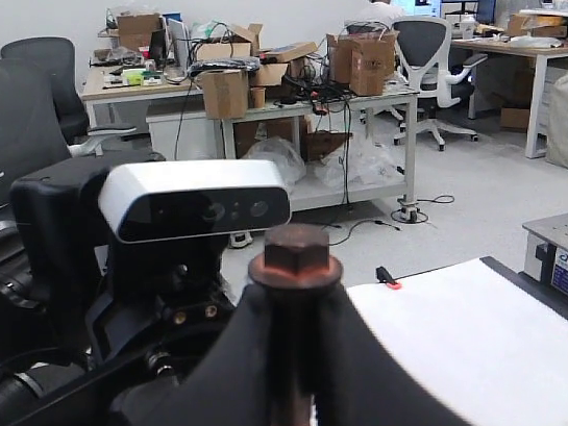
Question: With point [502, 314] as zero, what's the depth of point [405, 210]?
Answer: 6.3 ft.

Question: With point [182, 173] as zero, what's the depth of point [545, 393]?
Answer: 1.3 ft.

Question: What's the camera's distance to point [376, 173]?
Answer: 8.5 ft.

Question: Camera distance of point [376, 217]?
Answer: 8.8 ft.

Question: How far into the scene is point [299, 194], counting from the camera?
Answer: 8.4 ft.

Question: Q: distance between point [545, 393] and point [405, 210]?
Answer: 6.9 ft.

Question: what's the real distance point [182, 173] to point [502, 314]
Answer: 2.1 ft.

